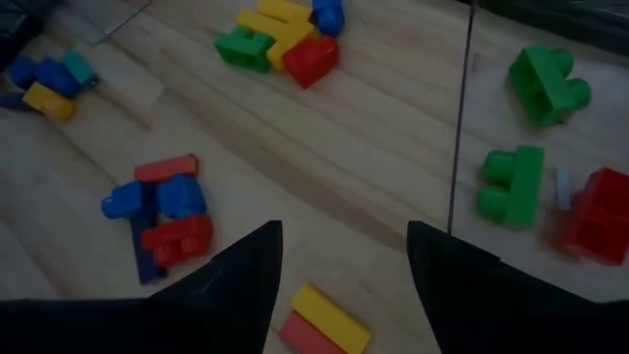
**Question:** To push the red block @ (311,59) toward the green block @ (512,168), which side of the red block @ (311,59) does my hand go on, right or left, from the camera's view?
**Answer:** left

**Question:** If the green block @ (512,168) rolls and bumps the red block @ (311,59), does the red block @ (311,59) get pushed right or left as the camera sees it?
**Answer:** left

